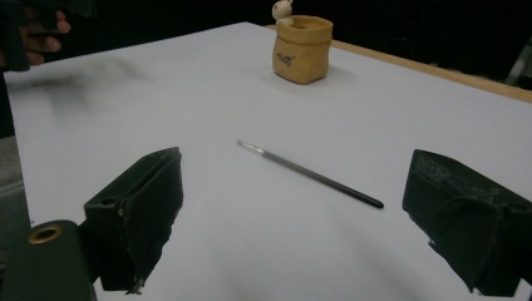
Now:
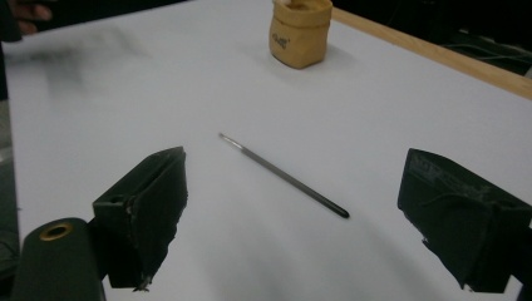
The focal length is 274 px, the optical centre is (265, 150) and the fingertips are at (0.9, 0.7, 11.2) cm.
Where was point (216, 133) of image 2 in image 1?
[233, 141]
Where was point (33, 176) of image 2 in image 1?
[43, 188]
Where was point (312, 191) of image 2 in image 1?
[340, 185]
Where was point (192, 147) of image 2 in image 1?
[206, 153]
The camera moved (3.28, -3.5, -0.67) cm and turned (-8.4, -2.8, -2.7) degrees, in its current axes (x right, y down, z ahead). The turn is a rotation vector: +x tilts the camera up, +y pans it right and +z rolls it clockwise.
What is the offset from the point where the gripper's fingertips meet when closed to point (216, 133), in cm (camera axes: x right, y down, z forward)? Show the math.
Match in image 1: (233, 141)
Lens distortion: small
Without the rotation = (233, 141) rotated by (8.4, 2.8, 2.7) degrees = (248, 99)
Disparity in y = 99 - 133 = -34 px
Pixels from centre = 99 - 150 = -51 px
Depth = (focal length * move down - pixels from centre * move ahead) / disparity = (274 * (-3.5) - (-51) * (-0.67)) / (-34) = (-959 - 34.17) / (-34) = -993.17 / (-34) = 29.2 cm
Right of the camera = (x - centre x) * depth / focal length = (216 - 265) * 29.2 / 274 = -5.2 cm
Down from the camera = (y - centre y) * depth / focal length = (133 - 150) * 29.2 / 274 = -1.8 cm
From the fingertips = (right, down, depth) - fingertips = (-5.2, -1.8, 29.2) - (0.9, 0.7, 11.2) = (-6.1, -2.5, 18.0) cm
Is that point where the fingertips would close? no
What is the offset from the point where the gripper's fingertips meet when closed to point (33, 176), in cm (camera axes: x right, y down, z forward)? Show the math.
Match in image 1: (43, 188)
Lens distortion: small
Without the rotation = (43, 188) rotated by (8.4, 2.8, 2.7) degrees = (65, 137)
Disparity in y = 137 - 176 = -39 px
Pixels from centre = 137 - 150 = -13 px
Depth = (focal length * move down - pixels from centre * move ahead) / disparity = (274 * (-3.5) - (-13) * (-0.67)) / (-39) = (-959 - 8.71) / (-39) = -967.71 / (-39) = 24.8 cm
Right of the camera ≈ -21.3 cm
Down from the camera ≈ 2.4 cm
From the fingertips = (right, down, depth) - fingertips = (-21.3, 2.4, 24.8) - (0.9, 0.7, 11.2) = (-22.2, 1.7, 13.6) cm
Is that point where the fingertips would close? no
